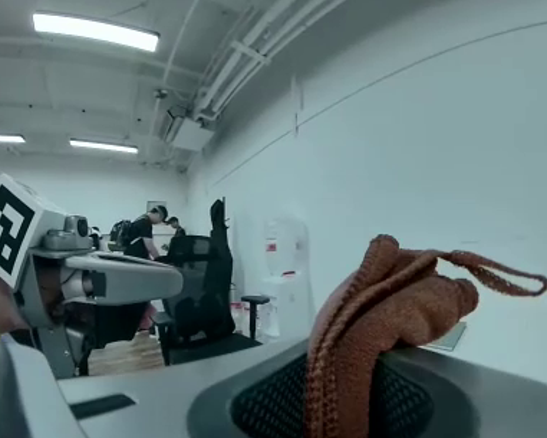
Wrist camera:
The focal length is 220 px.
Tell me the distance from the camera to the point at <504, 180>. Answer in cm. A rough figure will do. 60
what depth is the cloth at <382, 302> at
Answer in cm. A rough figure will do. 7
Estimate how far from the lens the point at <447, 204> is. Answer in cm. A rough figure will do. 84
